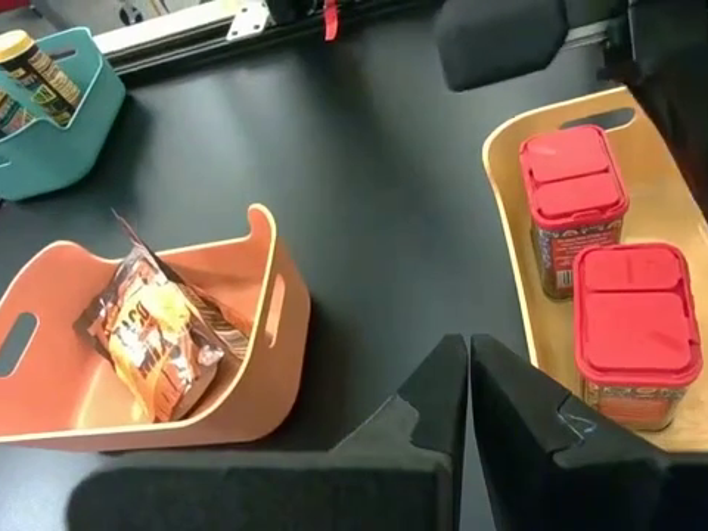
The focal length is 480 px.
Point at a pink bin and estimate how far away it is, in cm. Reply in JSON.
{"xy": [58, 406], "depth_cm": 33.3}
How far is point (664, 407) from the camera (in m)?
0.206
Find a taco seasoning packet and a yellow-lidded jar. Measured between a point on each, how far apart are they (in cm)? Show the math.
Taco seasoning packet: pixel (162, 331), depth ~ 32.7 cm
Yellow-lidded jar: pixel (12, 52), depth ~ 50.8 cm
Difference in the image plane ~ 38.0 cm
Depth difference = 50.8 - 32.7 = 18.1 cm
Total distance = sqrt(difference in the image plane**2 + depth difference**2) = sqrt(38.0**2 + 18.1**2) = 42.1 cm
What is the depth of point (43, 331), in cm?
33.7
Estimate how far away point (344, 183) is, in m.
0.416
